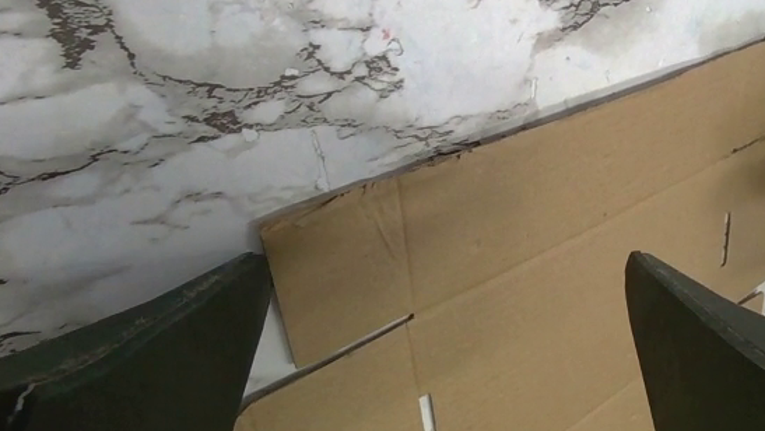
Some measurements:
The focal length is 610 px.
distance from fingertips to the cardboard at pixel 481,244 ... 0.05 m
